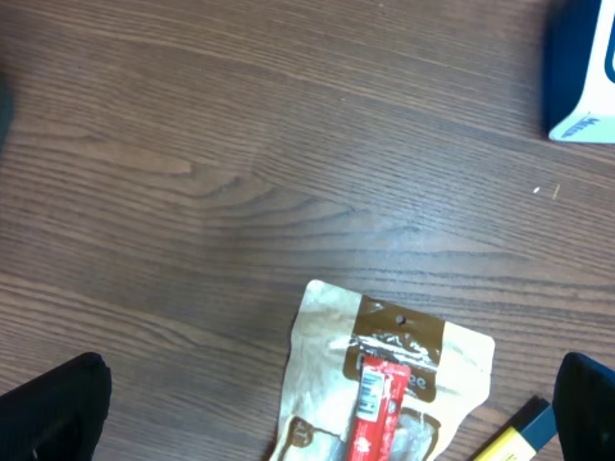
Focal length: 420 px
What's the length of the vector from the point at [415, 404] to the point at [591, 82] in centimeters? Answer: 25.2 centimetres
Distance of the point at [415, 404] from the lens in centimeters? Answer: 29.4 centimetres
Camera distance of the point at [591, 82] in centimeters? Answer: 26.8 centimetres
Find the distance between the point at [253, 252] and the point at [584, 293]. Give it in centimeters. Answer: 26.8 centimetres
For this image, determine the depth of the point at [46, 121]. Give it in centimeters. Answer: 33.7 centimetres
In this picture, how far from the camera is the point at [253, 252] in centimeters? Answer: 33.0 centimetres
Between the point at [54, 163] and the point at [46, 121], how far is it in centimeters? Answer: 3.5 centimetres
